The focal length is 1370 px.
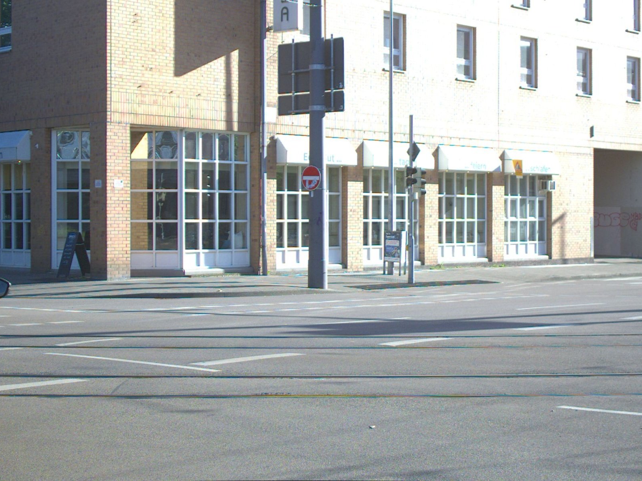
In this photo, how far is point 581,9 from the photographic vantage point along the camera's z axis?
50.1 m

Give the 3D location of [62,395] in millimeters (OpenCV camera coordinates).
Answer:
(-2234, 1335, 11861)

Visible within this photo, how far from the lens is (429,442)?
9331 millimetres

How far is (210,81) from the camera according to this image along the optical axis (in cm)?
3594

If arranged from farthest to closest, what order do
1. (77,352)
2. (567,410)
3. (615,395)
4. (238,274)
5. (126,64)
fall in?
(238,274) > (126,64) > (77,352) > (615,395) > (567,410)

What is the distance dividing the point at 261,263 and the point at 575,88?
1722 cm

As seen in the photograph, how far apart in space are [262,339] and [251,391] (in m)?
5.30

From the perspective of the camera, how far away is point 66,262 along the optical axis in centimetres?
3588

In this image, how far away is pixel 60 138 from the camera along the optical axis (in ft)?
117

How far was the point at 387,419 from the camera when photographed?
1040 cm

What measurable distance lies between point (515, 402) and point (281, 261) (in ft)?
87.3

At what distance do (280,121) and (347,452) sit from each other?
95.5 feet

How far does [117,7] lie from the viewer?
33593 mm

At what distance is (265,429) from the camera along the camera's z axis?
992 centimetres

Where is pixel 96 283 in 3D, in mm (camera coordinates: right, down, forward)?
(-5323, 1024, 32582)

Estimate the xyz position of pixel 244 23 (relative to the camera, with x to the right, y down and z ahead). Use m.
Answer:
(-2.05, -5.81, 36.92)

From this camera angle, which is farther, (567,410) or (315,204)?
(315,204)

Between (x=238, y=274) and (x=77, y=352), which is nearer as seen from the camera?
(x=77, y=352)

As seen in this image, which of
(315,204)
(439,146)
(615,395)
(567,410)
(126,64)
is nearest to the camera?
(567,410)

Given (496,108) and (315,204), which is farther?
(496,108)

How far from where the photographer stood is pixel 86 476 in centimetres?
811

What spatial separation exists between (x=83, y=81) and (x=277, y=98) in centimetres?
568

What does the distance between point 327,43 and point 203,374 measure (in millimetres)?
20962
